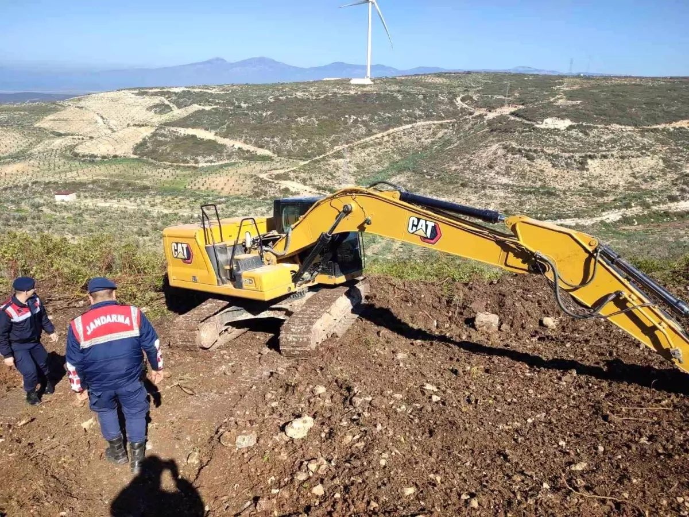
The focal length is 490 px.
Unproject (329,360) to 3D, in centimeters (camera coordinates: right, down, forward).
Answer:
(-22, 155, 748)

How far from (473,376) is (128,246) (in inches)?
387

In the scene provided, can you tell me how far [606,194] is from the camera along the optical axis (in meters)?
33.6

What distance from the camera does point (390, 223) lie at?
6773 mm

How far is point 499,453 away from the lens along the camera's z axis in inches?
200

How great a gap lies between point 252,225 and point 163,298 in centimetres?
327

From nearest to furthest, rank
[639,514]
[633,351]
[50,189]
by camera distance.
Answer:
[639,514]
[633,351]
[50,189]

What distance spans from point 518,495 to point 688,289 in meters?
7.38

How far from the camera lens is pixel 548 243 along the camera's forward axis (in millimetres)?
5773

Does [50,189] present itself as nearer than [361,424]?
No

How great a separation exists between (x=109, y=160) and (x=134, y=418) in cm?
5418

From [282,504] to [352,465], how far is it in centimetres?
79

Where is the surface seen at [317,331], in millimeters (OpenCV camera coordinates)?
(-419, 1148, 7699)

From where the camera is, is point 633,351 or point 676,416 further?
point 633,351

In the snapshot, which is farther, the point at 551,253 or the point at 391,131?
the point at 391,131

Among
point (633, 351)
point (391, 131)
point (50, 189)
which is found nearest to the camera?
point (633, 351)

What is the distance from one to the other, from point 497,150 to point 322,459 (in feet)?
143

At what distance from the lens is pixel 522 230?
19.3 ft

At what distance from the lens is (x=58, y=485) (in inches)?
198

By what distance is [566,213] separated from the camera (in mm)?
29547

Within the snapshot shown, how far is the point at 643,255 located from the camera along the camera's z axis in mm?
17062

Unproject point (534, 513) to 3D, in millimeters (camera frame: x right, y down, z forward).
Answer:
(1643, 2198, 4238)

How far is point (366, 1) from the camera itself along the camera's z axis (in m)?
70.8
